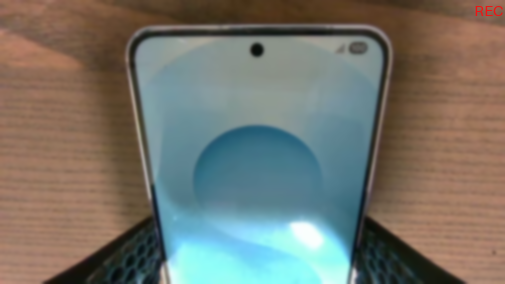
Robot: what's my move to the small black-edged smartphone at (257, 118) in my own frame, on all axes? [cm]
0.2 cm right; 4.6 cm up; 0.1 cm back
